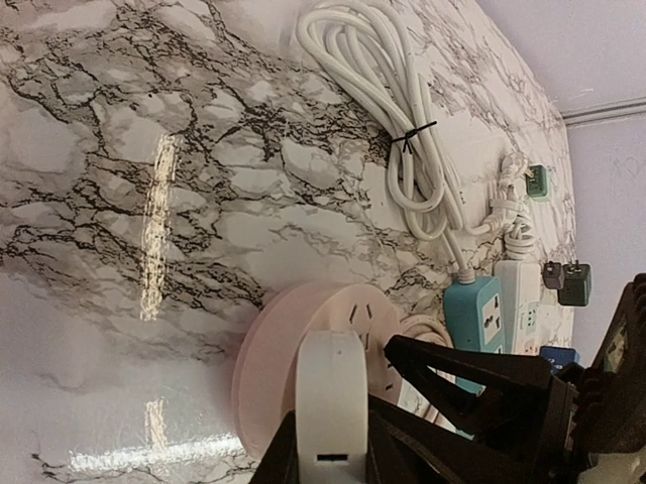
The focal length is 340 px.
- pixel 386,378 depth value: 0.16 meters
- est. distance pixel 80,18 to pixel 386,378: 0.23 meters
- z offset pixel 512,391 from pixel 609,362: 0.04 meters
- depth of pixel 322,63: 0.17 meters
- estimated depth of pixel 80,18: 0.10 meters
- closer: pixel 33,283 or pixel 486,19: Pixel 33,283
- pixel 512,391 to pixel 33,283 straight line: 0.20 meters
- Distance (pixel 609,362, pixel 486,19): 0.49 meters
